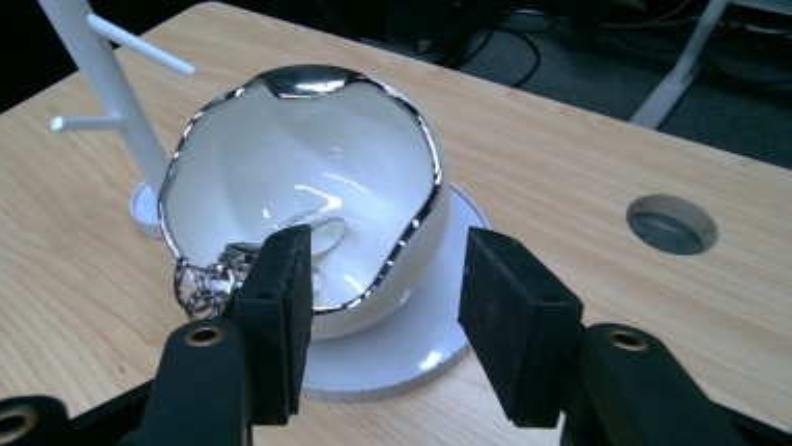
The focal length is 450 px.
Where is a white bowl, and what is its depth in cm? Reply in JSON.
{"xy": [307, 150], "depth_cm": 26.1}
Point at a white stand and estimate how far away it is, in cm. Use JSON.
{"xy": [86, 32], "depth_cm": 22.5}
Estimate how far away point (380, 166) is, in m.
0.245
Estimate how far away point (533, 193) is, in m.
0.303
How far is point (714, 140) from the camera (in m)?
1.220
